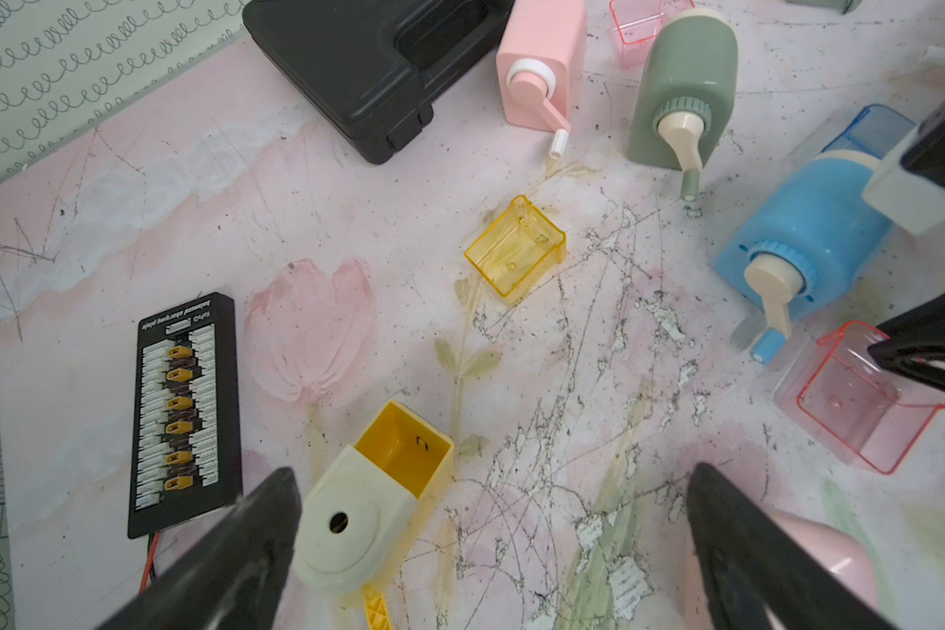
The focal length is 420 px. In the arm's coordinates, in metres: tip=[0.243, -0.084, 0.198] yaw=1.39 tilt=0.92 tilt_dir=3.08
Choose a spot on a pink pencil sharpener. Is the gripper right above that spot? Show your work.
Pink pencil sharpener: pixel (541, 52)
Where the gripper would land: (544, 473)
Error right in the image ≈ 0.017 m
Error up in the image ≈ 0.242 m
Image right, in the arm's axes = (cos(yaw), sin(yaw)) = (cos(1.39), sin(1.39)) = (0.180, 0.984)
Image up, in the arm's axes = (-sin(yaw), cos(yaw)) = (-0.984, 0.180)
Move = error right * image right + error up * image up = 0.017 * (0.180, 0.984) + 0.242 * (-0.984, 0.180) = (-0.235, 0.060) m
New position = tip + move = (0.243, -0.084) + (-0.235, 0.060) = (0.008, -0.024) m
Length of the move = sqrt((-0.235)^2 + 0.060^2) = 0.243 m
Lined up (within 0.02 m)? 0.243 >= 0.02, so no
